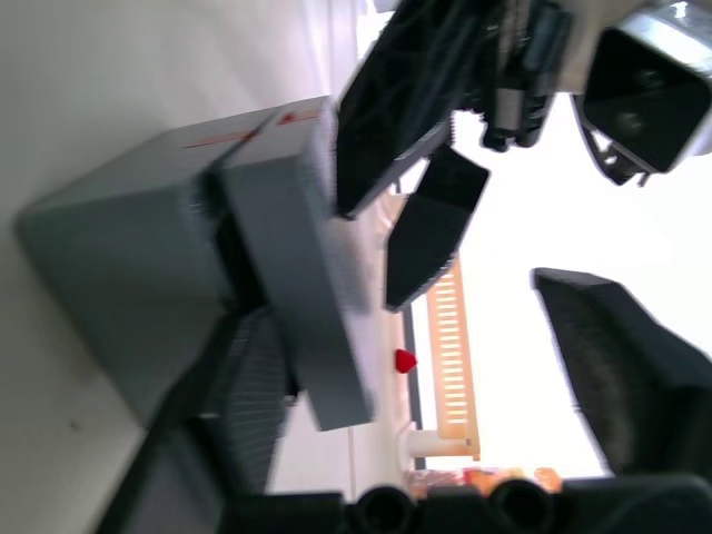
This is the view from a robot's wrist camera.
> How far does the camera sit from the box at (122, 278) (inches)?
3.4
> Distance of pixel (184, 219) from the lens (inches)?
3.2
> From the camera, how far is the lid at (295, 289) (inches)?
3.7
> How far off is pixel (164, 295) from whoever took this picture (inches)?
3.5
